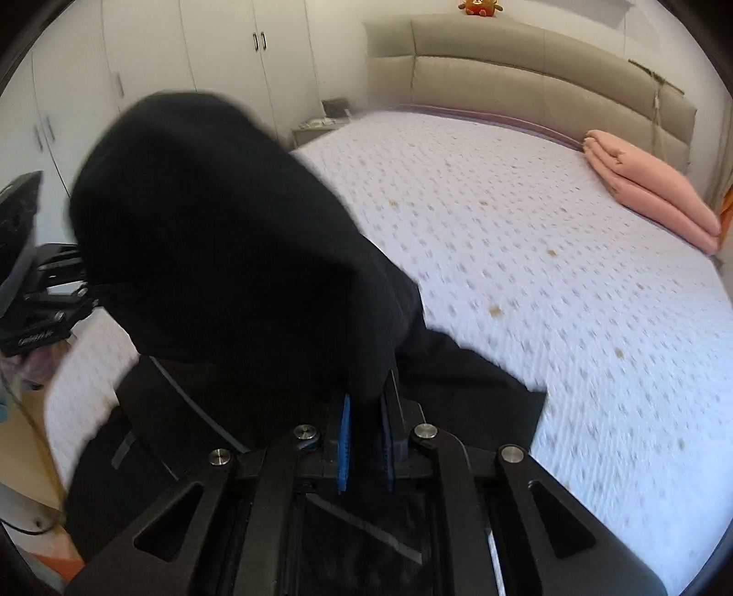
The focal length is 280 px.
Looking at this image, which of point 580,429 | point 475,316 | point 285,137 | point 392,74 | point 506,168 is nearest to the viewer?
point 580,429

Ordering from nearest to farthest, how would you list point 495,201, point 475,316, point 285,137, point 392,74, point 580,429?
point 580,429 → point 475,316 → point 495,201 → point 392,74 → point 285,137

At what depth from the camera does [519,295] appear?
410mm

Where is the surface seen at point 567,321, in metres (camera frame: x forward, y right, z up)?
(0.366, 0.323, -0.025)

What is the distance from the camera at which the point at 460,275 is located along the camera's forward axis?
453mm

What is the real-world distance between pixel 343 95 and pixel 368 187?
1.353m

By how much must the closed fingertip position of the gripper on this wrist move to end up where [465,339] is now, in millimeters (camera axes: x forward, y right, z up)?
(244, 139, -10)

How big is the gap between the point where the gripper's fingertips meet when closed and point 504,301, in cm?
35.5

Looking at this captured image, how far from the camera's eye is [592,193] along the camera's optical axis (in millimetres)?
641

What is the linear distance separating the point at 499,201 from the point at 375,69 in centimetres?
113.2

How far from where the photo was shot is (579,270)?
0.434m

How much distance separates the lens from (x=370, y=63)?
3.550 ft

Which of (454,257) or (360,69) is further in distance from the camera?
(360,69)

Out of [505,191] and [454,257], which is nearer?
[454,257]

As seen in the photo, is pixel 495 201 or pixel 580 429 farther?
pixel 495 201

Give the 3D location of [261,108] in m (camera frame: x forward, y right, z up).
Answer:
(1.240, -0.593, 1.129)

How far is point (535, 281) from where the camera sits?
1.399 ft

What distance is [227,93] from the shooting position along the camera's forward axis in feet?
3.320

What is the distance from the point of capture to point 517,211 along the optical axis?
571mm

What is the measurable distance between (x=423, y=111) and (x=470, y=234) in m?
1.044

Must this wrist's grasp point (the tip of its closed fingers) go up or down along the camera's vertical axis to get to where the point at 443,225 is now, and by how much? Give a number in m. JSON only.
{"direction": "up", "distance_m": 0.201}

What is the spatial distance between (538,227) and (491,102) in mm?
922

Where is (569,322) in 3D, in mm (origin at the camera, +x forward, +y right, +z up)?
(364, 326, -26)

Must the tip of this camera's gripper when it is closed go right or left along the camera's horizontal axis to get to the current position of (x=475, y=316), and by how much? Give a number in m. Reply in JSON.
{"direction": "right", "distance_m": 0.163}

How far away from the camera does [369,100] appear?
123.3 cm

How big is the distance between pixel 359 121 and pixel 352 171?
0.667 meters

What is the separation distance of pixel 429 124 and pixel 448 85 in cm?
26.6
